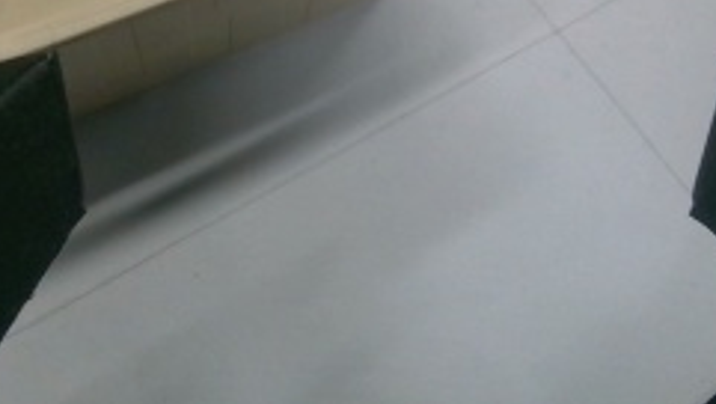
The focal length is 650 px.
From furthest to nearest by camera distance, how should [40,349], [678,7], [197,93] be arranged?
[678,7], [197,93], [40,349]

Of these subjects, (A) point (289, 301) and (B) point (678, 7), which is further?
(B) point (678, 7)

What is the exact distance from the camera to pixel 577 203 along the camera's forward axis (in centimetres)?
18.6

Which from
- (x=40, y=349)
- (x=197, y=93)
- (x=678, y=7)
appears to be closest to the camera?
(x=40, y=349)

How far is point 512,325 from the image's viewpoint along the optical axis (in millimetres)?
172

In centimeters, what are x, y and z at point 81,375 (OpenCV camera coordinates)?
(-6.5, 4.1, 15.4)

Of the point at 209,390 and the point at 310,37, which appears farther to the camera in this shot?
the point at 310,37

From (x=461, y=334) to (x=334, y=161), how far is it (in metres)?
0.06

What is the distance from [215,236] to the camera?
16.8cm

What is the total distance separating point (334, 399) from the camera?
0.16m

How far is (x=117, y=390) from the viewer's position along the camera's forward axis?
0.15 m

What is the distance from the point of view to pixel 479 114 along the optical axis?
19.0cm

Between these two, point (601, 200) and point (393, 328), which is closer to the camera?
point (393, 328)

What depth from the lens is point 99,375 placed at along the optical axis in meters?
0.15

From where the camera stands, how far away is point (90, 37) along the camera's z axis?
0.435 feet

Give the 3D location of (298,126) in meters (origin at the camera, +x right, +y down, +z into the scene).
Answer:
(-0.017, -0.022, 0.181)

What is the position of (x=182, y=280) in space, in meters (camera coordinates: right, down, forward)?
(-0.044, 0.020, 0.164)

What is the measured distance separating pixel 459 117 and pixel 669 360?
0.09 metres

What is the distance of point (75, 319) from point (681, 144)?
178 mm

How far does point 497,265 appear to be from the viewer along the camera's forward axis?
177mm

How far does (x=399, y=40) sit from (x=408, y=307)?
0.08m

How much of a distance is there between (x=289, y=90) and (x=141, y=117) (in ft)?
0.14

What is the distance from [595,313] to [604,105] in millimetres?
64
